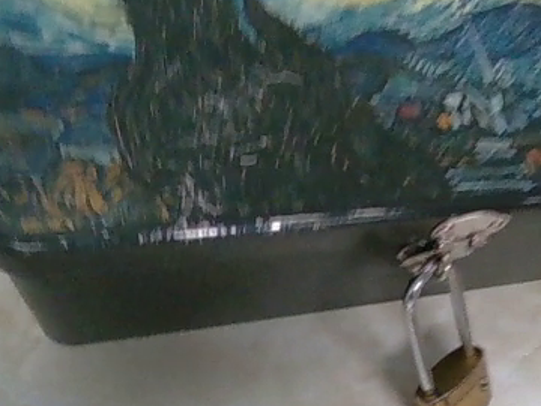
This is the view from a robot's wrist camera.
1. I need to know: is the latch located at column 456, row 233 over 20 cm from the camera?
no
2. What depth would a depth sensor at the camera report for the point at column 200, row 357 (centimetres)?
20.6 cm
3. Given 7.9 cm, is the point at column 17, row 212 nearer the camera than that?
no
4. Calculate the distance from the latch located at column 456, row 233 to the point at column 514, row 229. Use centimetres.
2.5 cm
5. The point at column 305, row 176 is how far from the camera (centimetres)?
14.6 cm
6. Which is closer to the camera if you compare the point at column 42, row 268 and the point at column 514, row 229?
the point at column 42, row 268
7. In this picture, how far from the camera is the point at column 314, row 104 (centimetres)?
15.7 cm
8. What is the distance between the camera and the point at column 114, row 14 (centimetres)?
15.9 cm
